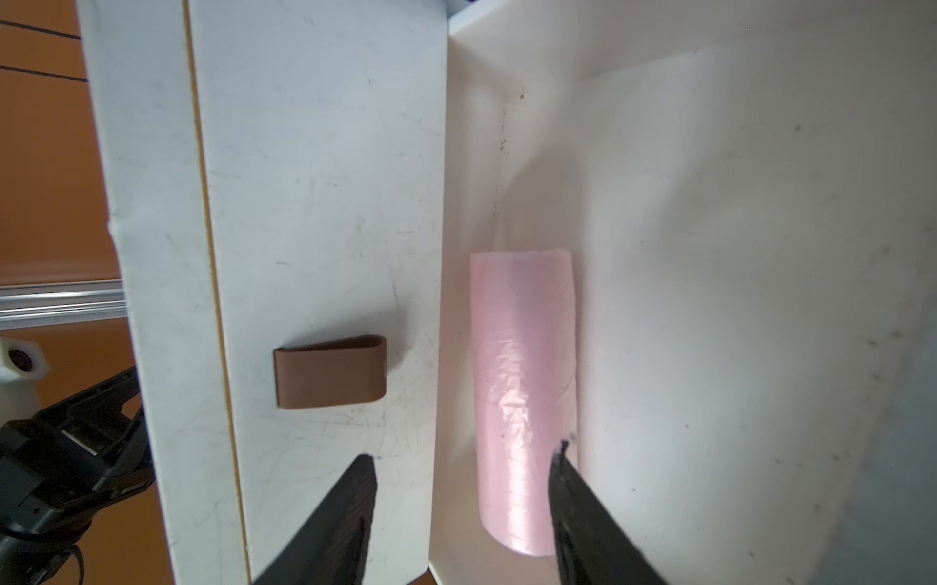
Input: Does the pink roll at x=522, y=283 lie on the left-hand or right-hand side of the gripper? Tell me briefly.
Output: Right.
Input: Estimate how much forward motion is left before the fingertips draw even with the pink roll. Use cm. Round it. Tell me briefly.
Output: Roughly 7 centimetres ahead of the tips.
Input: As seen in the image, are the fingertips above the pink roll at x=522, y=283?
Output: No.
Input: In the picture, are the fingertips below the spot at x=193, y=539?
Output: No.
